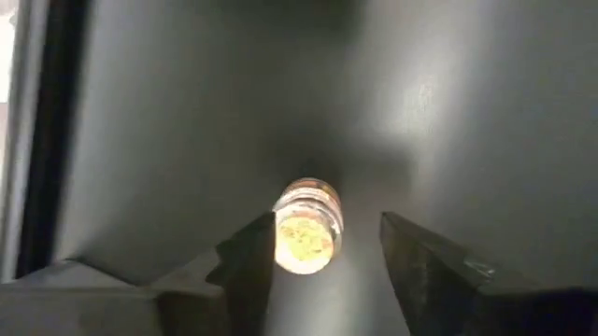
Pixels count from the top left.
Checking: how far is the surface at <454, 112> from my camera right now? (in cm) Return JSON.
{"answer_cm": 18.4}
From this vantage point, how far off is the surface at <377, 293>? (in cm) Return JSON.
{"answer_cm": 21.2}
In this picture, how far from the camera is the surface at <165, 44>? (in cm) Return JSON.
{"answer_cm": 19.1}
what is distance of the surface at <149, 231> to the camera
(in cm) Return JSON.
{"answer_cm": 21.8}
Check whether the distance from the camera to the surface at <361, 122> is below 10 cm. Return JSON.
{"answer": false}
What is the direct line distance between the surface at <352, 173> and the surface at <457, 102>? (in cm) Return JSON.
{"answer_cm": 7.7}
